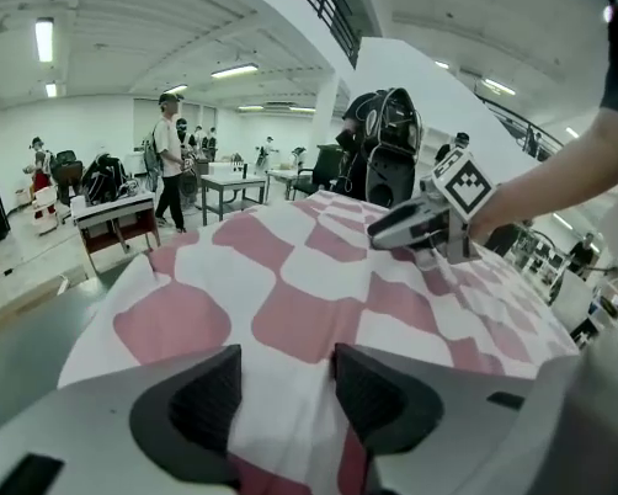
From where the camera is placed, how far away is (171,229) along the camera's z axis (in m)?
2.197

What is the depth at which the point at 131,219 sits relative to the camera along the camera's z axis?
4.055 feet

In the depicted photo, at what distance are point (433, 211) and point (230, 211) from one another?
85.41 inches

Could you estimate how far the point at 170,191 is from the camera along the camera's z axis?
200.6 centimetres

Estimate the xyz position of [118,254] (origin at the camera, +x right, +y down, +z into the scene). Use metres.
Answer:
(-2.080, 0.048, 1.447)

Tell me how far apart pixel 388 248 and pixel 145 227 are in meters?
1.849

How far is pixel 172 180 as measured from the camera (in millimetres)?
1950

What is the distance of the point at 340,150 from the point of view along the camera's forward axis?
2.473 m

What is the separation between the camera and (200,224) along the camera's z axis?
96.68 inches

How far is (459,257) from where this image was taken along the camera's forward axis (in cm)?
25.2

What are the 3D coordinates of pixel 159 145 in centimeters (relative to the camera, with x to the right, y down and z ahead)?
(-165.1, -118.1, 157.1)

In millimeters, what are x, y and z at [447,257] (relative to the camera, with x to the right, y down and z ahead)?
(217, 14, 258)

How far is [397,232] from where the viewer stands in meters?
0.262

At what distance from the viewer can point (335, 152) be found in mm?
2494
